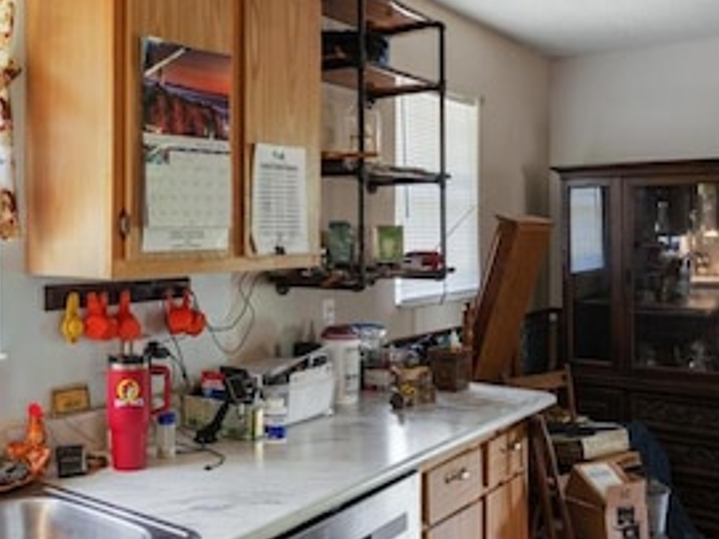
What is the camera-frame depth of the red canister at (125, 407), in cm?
188.1
